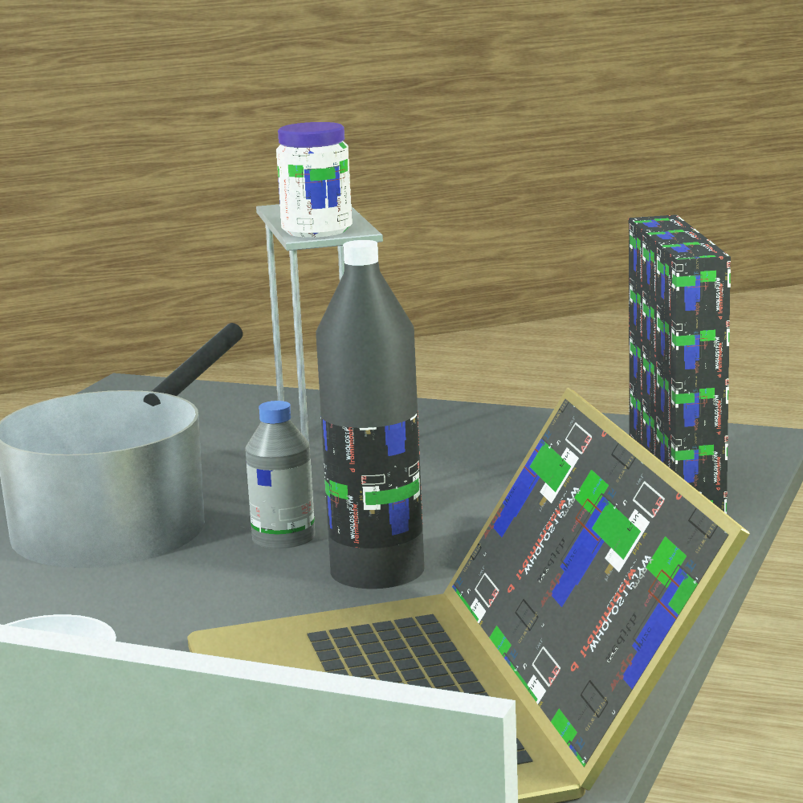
Next, the distance between the bottle at (369, 429) and the pot at (109, 486). Answer: ~0.9 feet
Depth check: which is nearer the camera, the laptop at (540, 602) or the pot at (109, 486)? Answer: The laptop
What distance is the bottle at (369, 429) from the camera at? Answer: ~5.0 feet
camera to the point at (800, 556) distance pls Answer: ~11.4 feet
Please identify which of the point at (83, 423) and the point at (192, 331) is nearest the camera. Answer: The point at (83, 423)
The point at (728, 666) and the point at (403, 610): which of them is farther from the lens? Answer: The point at (728, 666)
Looking at this photo, what's the depth of the point at (188, 513)? Answer: ~5.5 feet
